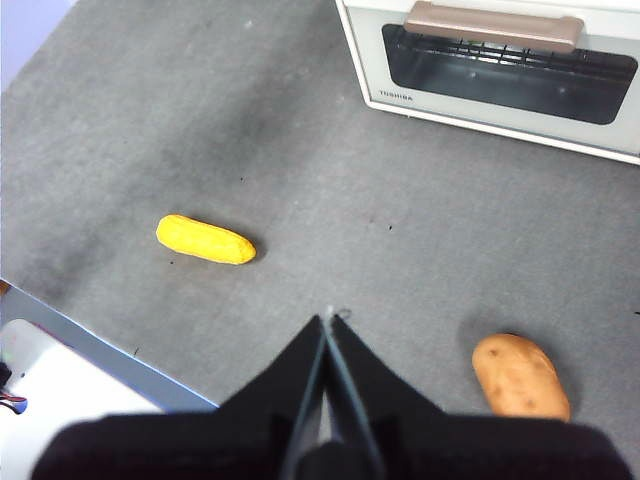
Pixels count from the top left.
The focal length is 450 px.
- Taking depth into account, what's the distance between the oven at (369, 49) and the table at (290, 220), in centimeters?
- 21.3 centimeters
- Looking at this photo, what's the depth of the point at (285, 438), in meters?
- 0.069 meters
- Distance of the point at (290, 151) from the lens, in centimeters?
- 59.5 centimeters
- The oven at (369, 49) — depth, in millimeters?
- 475 millimeters
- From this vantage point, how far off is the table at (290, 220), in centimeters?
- 55.3 centimeters
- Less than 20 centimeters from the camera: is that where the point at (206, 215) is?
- No
